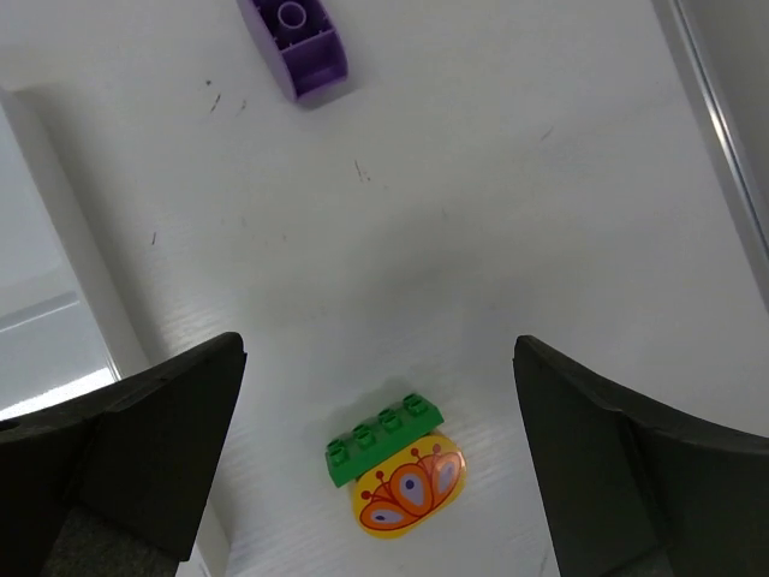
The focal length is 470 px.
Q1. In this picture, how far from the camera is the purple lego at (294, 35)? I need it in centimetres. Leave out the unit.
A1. 22.6

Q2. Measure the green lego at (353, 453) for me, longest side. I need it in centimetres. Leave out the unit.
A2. 6.2

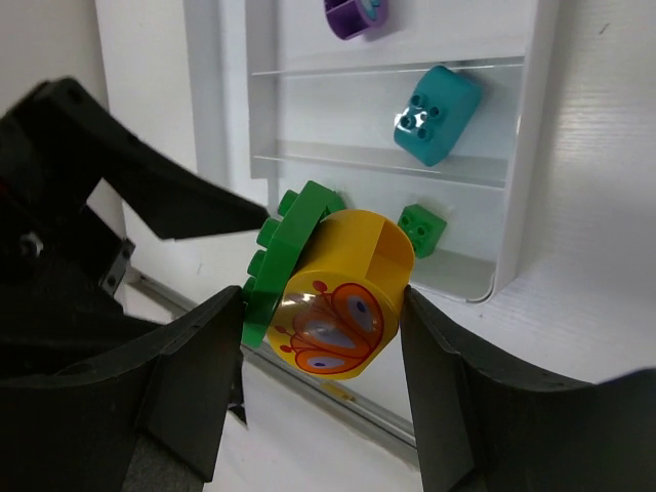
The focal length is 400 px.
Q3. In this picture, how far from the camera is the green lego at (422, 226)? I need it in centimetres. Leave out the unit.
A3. 31.3

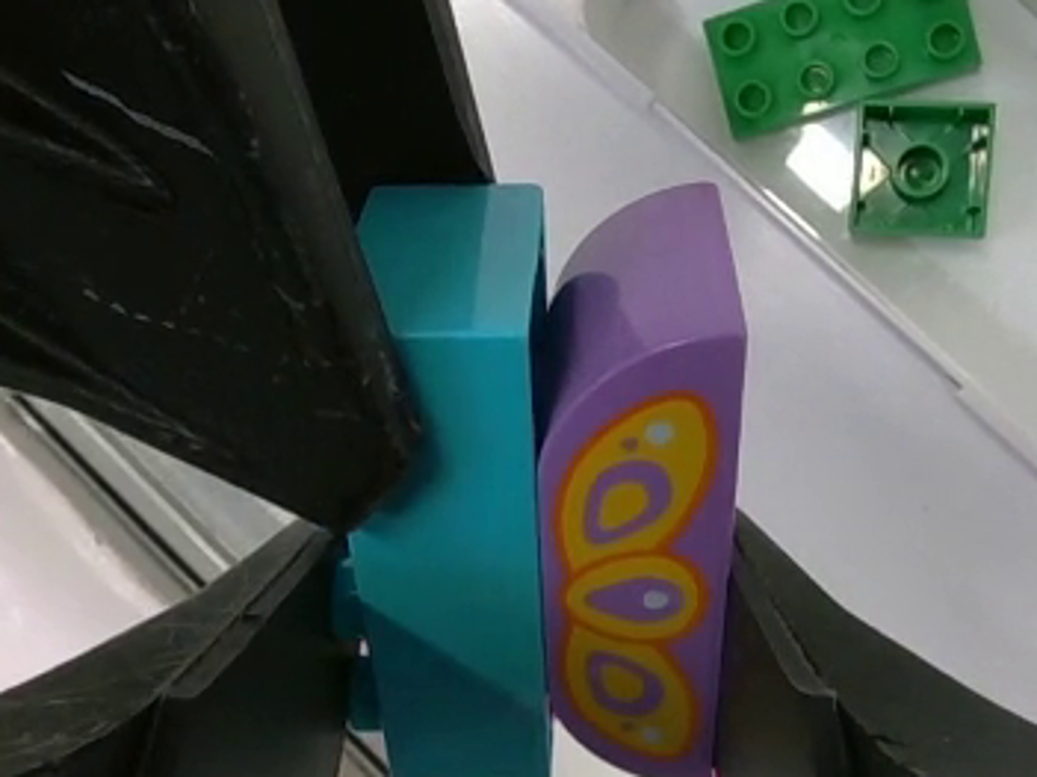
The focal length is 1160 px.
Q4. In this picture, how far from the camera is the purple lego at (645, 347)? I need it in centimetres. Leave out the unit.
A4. 10.4

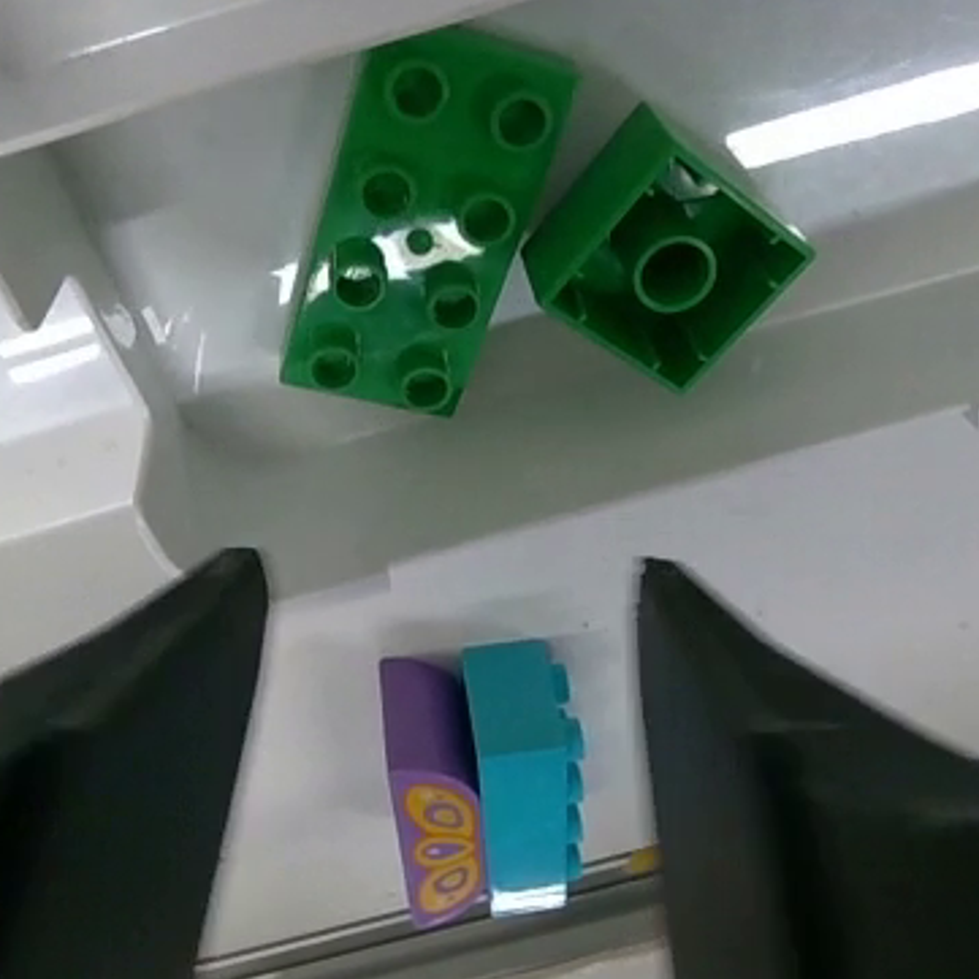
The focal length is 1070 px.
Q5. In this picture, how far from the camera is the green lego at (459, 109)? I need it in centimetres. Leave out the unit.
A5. 15.7

